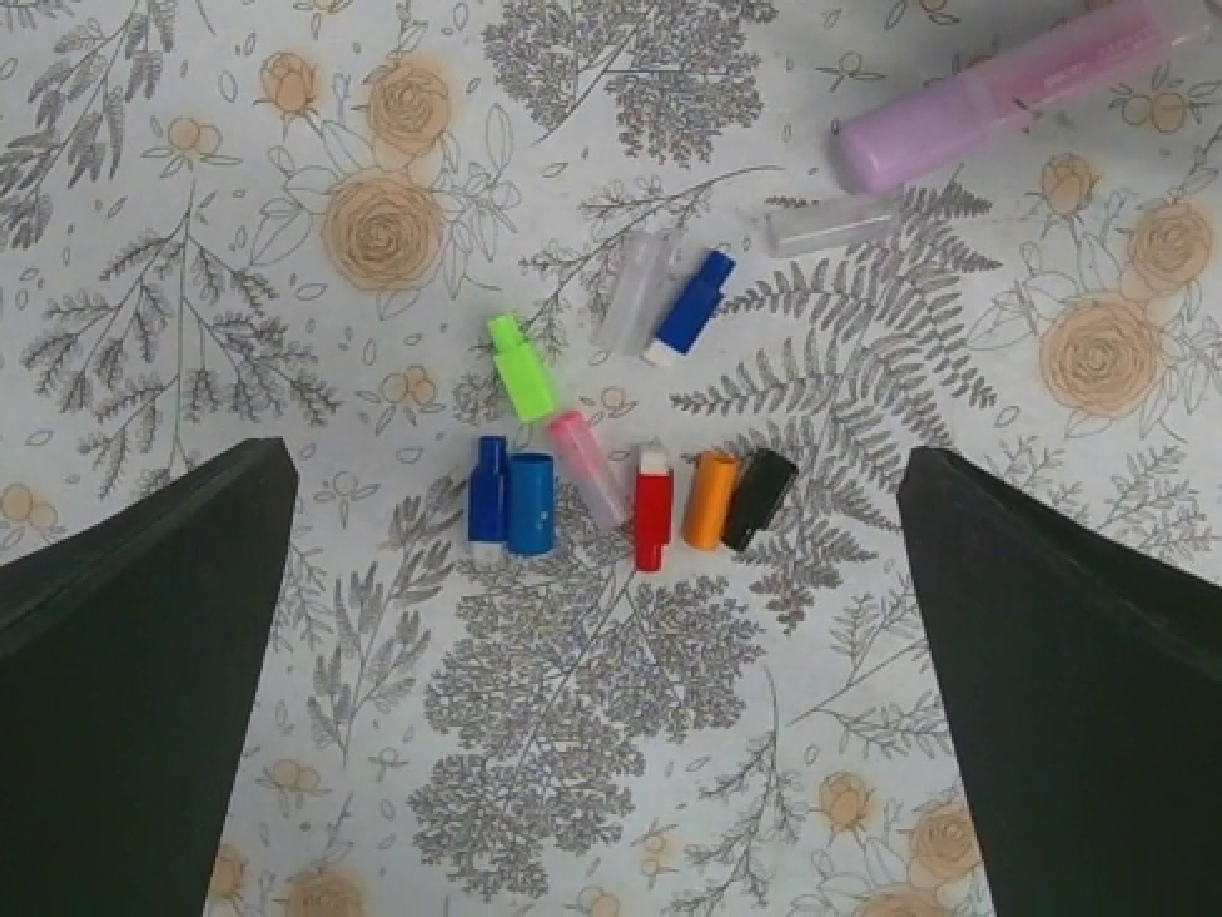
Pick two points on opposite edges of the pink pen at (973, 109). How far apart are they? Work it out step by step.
Physical size ≈ 12.3 cm
Edges: (840, 170), (1205, 5)
Size in pixels = √((1205 − 840)² + (170 − 5)²) = 401 px
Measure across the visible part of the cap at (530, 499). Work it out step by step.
Physical size ≈ 3.3 cm
Edges: (530, 454), (530, 554)
Size in pixels = 554 − 454 = 100 px
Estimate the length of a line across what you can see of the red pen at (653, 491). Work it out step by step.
Physical size ≈ 4.3 cm
Edges: (647, 572), (657, 442)
Size in pixels = √((657 − 647)² + (572 − 442)²) = 130 px
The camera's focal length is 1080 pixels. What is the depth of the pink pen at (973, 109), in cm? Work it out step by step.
Depth = focal length × physical size ÷ size in pixels = 1080 × 12.3 ÷ 401 = 33.1 cm
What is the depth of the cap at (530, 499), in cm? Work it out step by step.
Depth = focal length × physical size ÷ size in pixels = 1080 × 3.3 ÷ 100 = 35.6 cm
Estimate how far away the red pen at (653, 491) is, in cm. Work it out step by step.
Depth = focal length × physical size ÷ size in pixels = 1080 × 4.3 ÷ 130 = 35.7 cm
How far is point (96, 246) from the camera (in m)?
0.354
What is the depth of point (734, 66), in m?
0.342
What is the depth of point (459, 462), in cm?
35.9
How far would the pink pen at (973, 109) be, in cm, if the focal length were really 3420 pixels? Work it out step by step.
Depth = focal length × physical size ÷ size in pixels = 3420 × 12.3 ÷ 401 = 104.9 cm
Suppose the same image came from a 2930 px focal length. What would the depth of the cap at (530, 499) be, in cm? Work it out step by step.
Depth = focal length × physical size ÷ size in pixels = 2930 × 3.3 ÷ 100 = 96.7 cm
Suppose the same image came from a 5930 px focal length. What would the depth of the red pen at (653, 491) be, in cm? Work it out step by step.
Depth = focal length × physical size ÷ size in pixels = 5930 × 4.3 ÷ 130 = 196.1 cm
